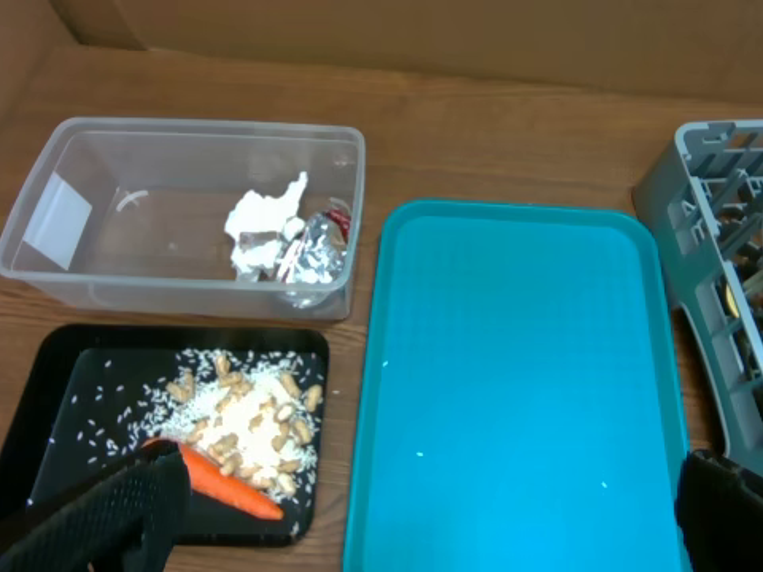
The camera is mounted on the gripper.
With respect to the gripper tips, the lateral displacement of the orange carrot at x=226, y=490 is 7 in left.
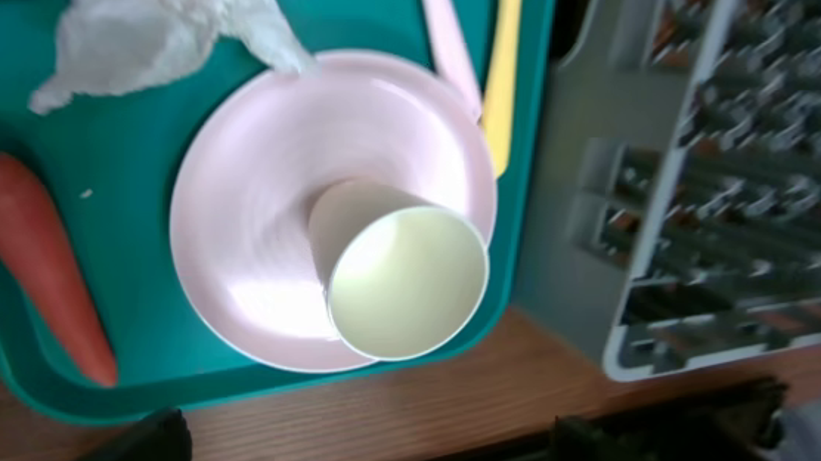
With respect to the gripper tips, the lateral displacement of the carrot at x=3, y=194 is 6 in left.
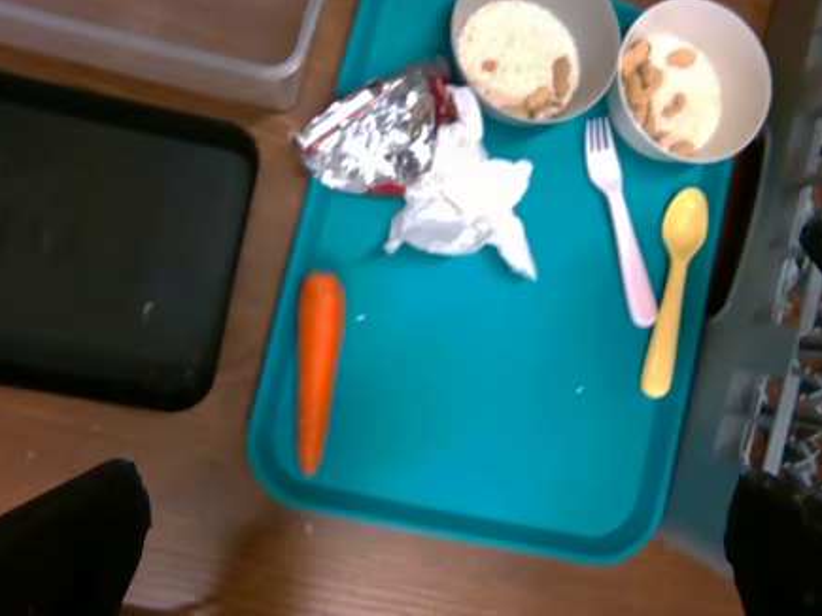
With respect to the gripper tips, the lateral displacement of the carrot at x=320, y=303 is 3 in left.
